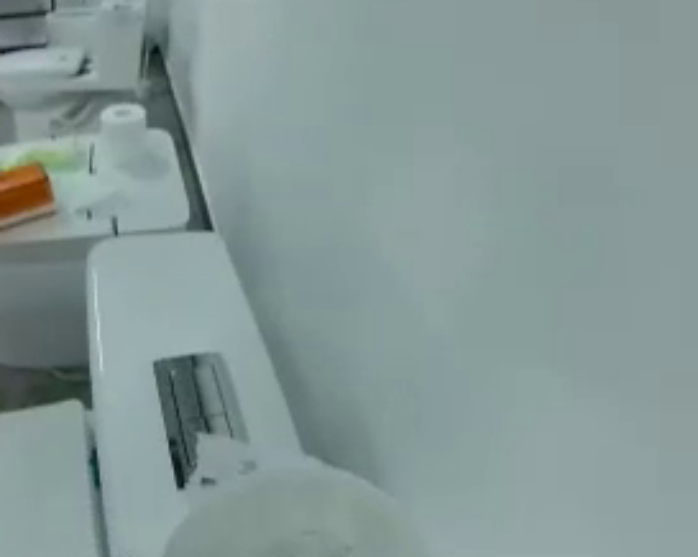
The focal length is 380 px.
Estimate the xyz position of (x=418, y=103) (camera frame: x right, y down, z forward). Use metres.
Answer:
(0.087, -0.204, 0.472)

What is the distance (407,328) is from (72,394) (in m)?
0.796

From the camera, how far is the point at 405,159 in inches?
19.44

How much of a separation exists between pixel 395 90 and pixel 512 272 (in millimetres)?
279

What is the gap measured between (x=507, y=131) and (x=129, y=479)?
1.356ft

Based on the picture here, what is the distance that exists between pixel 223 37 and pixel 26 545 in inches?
56.20

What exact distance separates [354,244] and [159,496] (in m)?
0.468

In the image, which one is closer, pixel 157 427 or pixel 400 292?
pixel 157 427

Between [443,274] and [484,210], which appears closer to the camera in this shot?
[484,210]

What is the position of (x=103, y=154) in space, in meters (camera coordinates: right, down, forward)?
(-0.485, -0.286, 0.702)

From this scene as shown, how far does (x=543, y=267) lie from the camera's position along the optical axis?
34.2 centimetres

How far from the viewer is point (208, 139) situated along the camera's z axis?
1.359 metres

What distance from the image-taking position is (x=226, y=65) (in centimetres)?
114.4

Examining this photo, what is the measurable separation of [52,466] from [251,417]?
33.9cm

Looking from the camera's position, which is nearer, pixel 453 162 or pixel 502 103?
pixel 502 103

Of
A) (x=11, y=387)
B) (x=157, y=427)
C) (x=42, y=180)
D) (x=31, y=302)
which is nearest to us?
(x=157, y=427)

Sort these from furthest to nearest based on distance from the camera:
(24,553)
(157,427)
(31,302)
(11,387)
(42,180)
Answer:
(11,387), (31,302), (42,180), (24,553), (157,427)

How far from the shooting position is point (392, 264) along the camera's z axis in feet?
1.685

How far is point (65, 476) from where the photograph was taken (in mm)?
331

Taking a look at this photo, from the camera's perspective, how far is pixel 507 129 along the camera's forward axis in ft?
1.220

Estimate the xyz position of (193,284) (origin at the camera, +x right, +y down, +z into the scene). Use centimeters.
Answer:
(-11.6, 0.2, 27.9)

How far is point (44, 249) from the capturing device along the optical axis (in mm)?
525

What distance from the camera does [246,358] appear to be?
0.820ft
